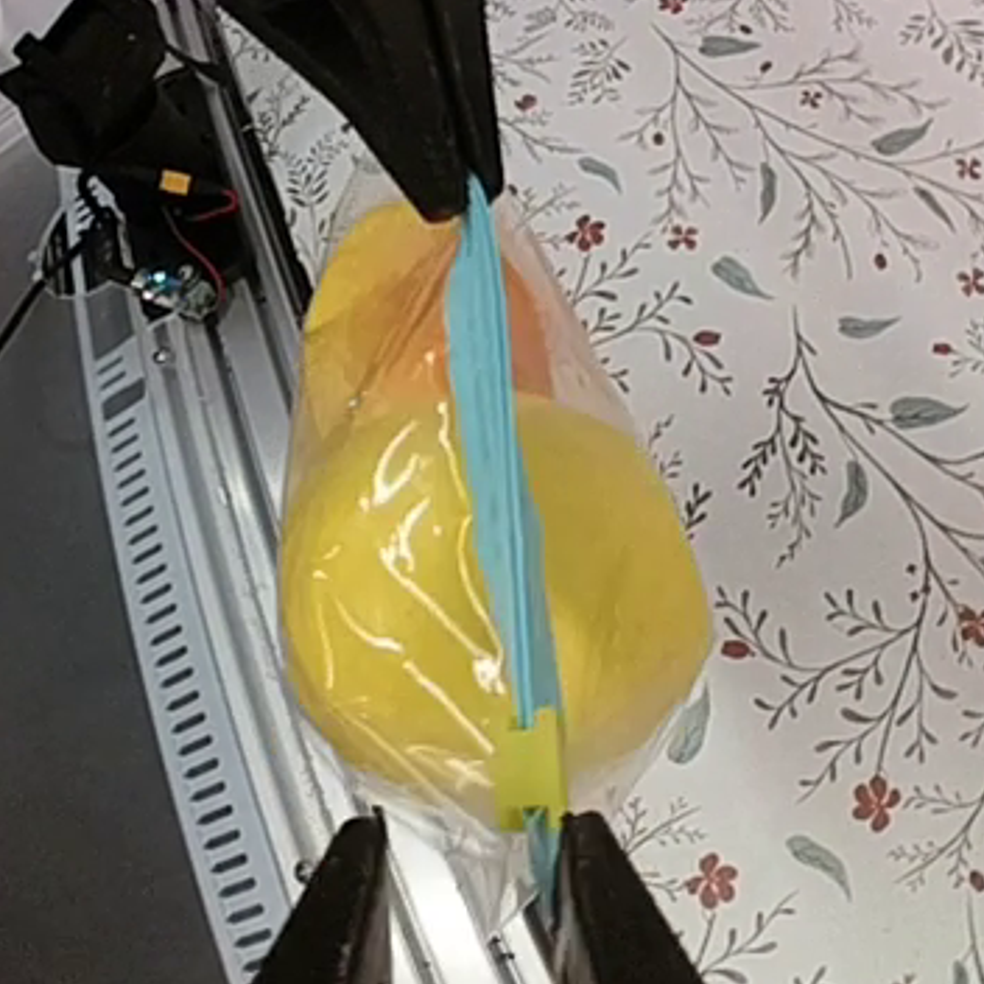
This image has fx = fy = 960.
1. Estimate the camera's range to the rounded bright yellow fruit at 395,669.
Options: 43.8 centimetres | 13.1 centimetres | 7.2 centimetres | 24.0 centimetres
13.1 centimetres
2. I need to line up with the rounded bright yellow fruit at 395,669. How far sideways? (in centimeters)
1.0 centimetres to the left
